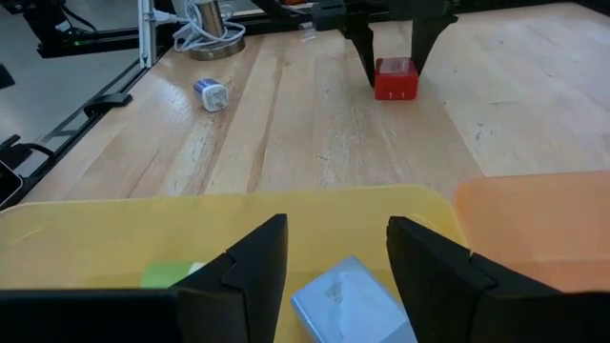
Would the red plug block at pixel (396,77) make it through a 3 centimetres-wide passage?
No.
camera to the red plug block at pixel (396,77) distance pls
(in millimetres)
333
